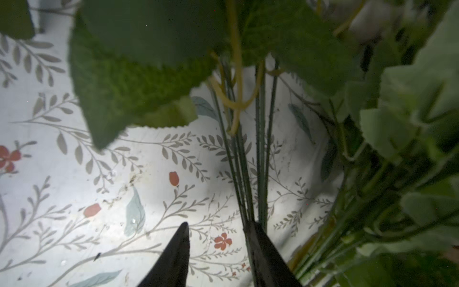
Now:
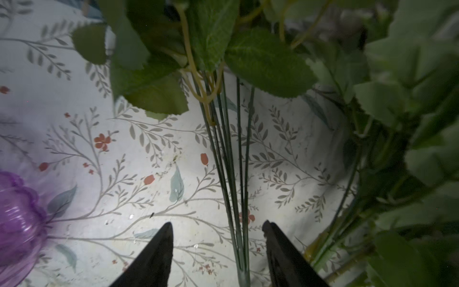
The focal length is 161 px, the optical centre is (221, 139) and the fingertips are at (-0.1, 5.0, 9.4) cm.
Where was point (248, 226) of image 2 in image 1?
[225, 251]
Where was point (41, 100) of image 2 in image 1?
out of view
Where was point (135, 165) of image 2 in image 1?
[68, 191]
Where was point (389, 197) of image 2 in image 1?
[375, 228]
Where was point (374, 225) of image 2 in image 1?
[356, 251]
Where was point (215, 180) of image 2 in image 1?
[187, 204]
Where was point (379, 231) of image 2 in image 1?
[359, 257]
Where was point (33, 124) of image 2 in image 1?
out of view
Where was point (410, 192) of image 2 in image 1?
[398, 226]
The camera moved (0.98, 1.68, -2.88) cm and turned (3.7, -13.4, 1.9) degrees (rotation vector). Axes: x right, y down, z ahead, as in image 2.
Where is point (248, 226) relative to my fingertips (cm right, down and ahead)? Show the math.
Match in image 1: (225, 251)
Lens distortion: small
Without the rotation = (225, 251) rotated by (-3.7, 13.4, -1.9) degrees = (269, 271)
Shift in y = 271 - 226 = 45 px
Pixels from centre = 271 - 139 = 132 px
Depth = (focal length * move down - pixels from centre * move ahead) / shift = (161 * 1.68 - 132 * (-2.88)) / 45 = (270.48 - (-380.16)) / 45 = 650.64 / 45 = 14.5 cm
Right of the camera: about 2.5 cm
Down from the camera: about 7.4 cm
Offset = (right, down, depth) - fingertips = (2.5, 7.4, 14.5) - (-0.1, 5.0, 9.4) = (2.6, 2.4, 5.1) cm
Between the fingers? no
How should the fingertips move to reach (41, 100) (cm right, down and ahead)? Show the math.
Match in image 1: out of view, so can't triangulate
Estimated depth: about 12.7 cm
Right of the camera: about -14.2 cm
Down from the camera: about -2.9 cm
Offset = (right, down, depth) - fingertips = (-14.2, -2.9, 12.7) - (-0.1, 5.0, 9.4) = (-14.1, -7.9, 3.3) cm
Between the fingers? no
